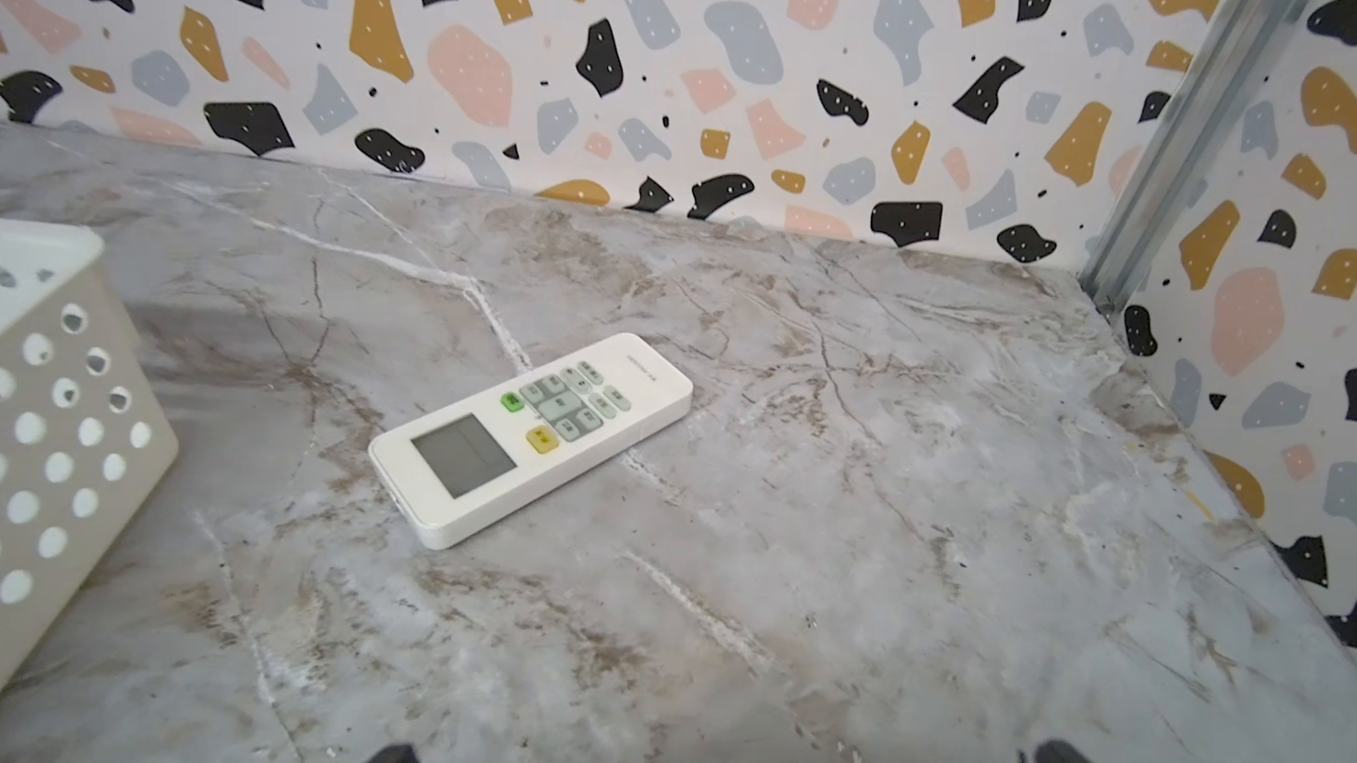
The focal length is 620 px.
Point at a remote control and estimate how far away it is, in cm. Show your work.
Location: (466, 463)
Opposite edges: (395, 501), (660, 355)
Span in the image = sqrt((660 - 395)^2 + (501 - 355)^2) = 303 px
Physical span ≈ 12.8 cm
Depth = focal length * physical span / span in the image = 620 * 12.8 / 303 = 26.2 cm
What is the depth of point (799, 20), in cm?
40.7
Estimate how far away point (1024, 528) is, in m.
0.279
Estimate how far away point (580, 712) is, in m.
0.198
